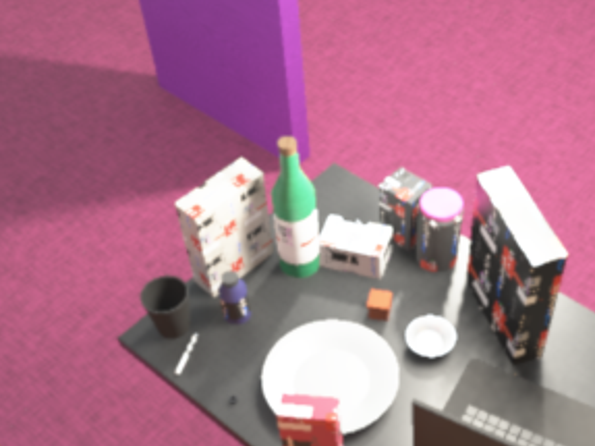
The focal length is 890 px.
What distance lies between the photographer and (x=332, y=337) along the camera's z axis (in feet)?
5.129

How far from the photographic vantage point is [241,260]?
166.5 centimetres

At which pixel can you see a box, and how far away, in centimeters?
[355,247], 163.3 centimeters

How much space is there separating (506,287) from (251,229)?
0.477 metres

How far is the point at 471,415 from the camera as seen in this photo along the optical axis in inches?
56.39

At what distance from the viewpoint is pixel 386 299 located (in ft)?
5.185

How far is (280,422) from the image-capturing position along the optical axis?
1.284 metres

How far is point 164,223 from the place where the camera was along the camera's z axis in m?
2.793

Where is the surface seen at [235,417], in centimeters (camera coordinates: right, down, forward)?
(-10.5, 32.7, 147.7)

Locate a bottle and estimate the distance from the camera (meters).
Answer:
(233,299), 1.560 meters

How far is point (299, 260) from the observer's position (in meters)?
1.643

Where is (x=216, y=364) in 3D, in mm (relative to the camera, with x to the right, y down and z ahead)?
(-142, 248, 1556)

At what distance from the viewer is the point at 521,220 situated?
137.8cm
